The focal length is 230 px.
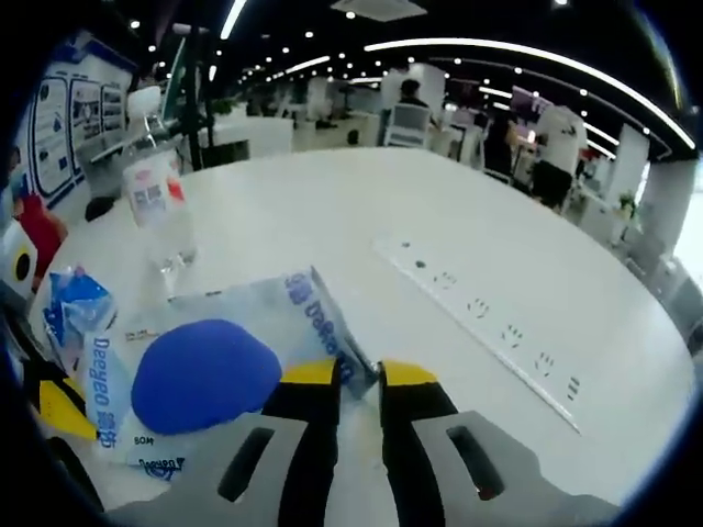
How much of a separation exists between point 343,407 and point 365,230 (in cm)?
19.7

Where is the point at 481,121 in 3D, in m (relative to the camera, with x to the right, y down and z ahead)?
(1.719, -1.895, 2.457)

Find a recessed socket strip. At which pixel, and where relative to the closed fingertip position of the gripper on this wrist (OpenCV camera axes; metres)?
[483,313], offset (0.099, -0.008, 0.050)

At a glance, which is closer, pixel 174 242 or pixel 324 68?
pixel 174 242

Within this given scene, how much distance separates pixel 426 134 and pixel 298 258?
8.649 ft

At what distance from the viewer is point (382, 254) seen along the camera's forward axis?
23.5cm

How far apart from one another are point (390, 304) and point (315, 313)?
0.207ft

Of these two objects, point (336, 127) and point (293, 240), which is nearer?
point (293, 240)

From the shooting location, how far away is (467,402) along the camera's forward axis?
0.377 ft

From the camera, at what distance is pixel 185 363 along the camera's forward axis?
10.6 centimetres

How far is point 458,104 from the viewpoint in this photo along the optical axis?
2428mm

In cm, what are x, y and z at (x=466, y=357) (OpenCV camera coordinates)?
(7.8, 7.0, 14.3)

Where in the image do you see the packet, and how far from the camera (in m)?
(209, 373), 0.106 m

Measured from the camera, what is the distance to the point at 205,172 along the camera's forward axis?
0.435 m

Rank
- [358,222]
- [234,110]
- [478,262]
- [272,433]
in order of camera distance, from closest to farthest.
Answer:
[272,433], [478,262], [358,222], [234,110]

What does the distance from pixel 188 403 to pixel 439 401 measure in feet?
0.432

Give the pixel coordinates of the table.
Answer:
(331,197)

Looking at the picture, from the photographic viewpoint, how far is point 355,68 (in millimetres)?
3709

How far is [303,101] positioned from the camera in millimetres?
3936

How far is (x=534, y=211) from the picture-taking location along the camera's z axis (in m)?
0.441

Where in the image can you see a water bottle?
(154, 202)
